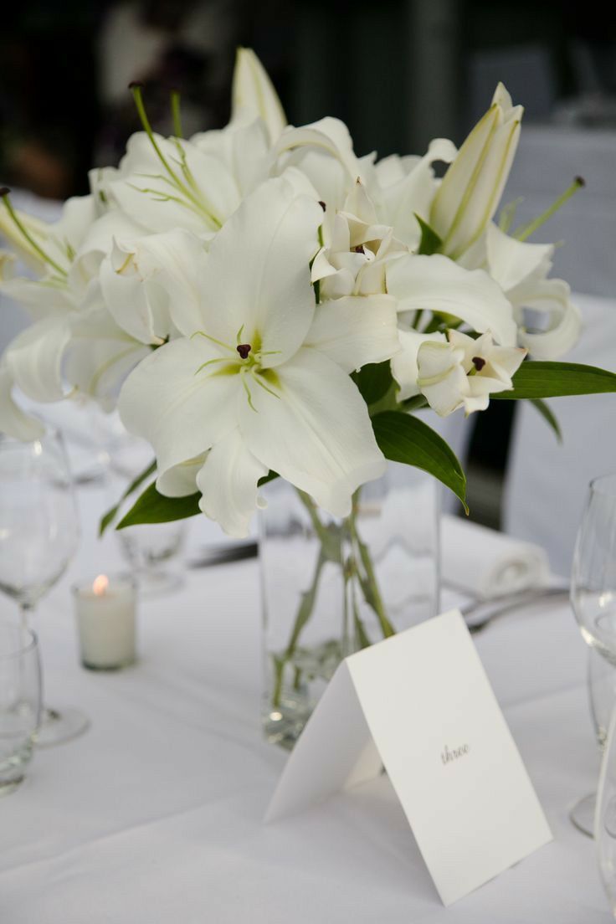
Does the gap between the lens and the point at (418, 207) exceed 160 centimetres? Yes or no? No.
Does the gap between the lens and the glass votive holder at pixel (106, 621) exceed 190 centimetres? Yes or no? No.
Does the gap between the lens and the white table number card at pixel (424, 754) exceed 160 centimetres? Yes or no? No.
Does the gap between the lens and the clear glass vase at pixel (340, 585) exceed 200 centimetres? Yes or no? No.
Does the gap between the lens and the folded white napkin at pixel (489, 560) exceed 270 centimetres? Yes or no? No.
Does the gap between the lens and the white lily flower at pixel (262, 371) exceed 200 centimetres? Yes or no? No.
